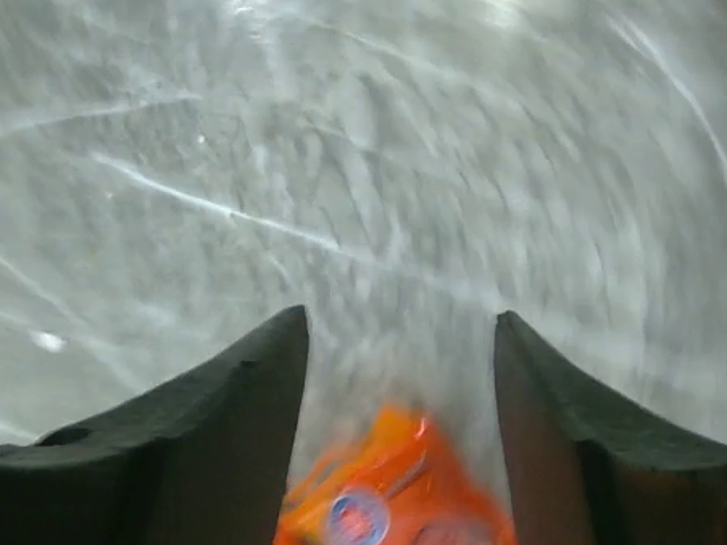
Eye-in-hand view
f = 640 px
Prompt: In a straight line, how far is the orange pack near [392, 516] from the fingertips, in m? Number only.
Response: 0.133

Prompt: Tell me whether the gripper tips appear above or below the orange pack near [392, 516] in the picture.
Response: above

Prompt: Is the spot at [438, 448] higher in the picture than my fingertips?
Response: no

